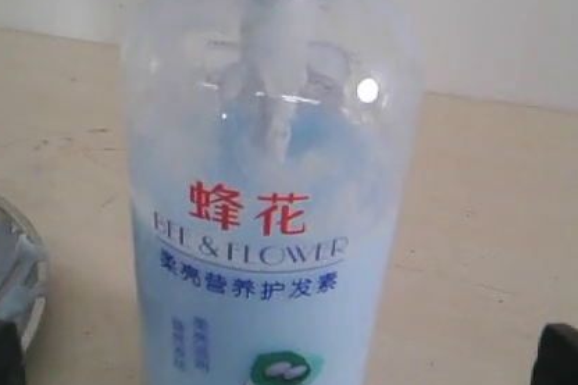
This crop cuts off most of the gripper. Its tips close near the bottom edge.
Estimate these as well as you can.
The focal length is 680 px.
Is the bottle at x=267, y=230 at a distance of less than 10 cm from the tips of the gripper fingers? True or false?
True.
